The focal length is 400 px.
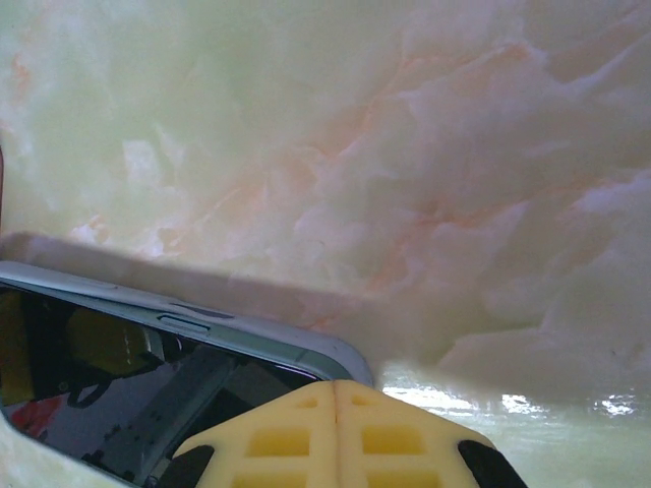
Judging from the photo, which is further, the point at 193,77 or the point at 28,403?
the point at 28,403

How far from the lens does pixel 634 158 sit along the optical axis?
78mm

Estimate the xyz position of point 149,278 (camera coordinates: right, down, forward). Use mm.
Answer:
(-59, 11, 130)

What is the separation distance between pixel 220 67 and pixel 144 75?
0.087 ft

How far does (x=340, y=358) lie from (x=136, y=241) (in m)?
0.077

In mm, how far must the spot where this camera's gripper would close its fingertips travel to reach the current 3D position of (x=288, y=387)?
16

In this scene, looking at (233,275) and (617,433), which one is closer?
(617,433)

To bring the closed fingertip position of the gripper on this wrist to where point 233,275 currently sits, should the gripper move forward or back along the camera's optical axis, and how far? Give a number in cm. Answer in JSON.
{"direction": "forward", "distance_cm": 2.5}

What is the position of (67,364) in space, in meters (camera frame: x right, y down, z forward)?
(-0.090, 0.042, 0.136)

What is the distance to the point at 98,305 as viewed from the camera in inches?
4.71

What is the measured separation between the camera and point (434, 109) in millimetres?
90

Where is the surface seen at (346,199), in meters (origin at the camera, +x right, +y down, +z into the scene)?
(0.005, -0.011, 0.101)

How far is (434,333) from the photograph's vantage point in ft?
0.329

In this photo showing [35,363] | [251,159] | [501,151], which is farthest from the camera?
[35,363]

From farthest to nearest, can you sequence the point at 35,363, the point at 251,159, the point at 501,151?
the point at 35,363
the point at 251,159
the point at 501,151

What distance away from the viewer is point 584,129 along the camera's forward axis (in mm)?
80

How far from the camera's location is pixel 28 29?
0.127m

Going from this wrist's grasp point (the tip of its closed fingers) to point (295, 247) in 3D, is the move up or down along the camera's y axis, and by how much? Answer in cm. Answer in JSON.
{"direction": "up", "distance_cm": 3.6}

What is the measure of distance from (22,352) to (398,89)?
15.6 cm

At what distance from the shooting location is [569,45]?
7.9 centimetres

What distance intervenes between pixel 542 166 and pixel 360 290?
0.052 m

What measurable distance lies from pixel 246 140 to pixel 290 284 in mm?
41

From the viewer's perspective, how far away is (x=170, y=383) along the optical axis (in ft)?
0.393

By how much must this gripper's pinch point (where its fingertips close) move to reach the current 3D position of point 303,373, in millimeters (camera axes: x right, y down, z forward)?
(-8, -4, 6)

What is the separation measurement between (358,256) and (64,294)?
9.4 cm

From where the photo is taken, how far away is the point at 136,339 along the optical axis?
0.120 metres
